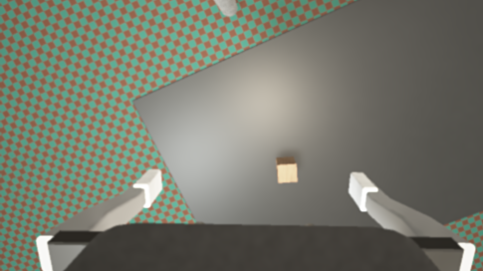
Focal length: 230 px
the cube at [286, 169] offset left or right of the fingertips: right: 5.7 cm
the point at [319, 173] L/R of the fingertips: right
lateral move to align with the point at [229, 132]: left: 5.5 cm
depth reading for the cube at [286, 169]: 44.5 cm
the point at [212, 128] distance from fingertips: 34.9 cm
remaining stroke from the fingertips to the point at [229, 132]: 33.0 cm
